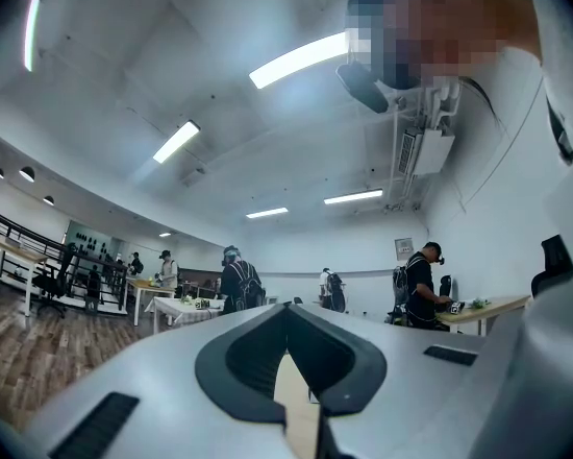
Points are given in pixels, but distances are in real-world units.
distance pixel (x=327, y=207) and pixel (x=157, y=212)
Round it.
Answer:
I'd say 4.6 metres.
Along the viewing direction, how far away is pixel (x=327, y=207)? Round it.
Answer:
Depth: 4.6 metres.
Let me check the distance from pixel (x=227, y=161) to pixel (x=395, y=314). Round it.
Answer:
I'd say 3.9 metres.
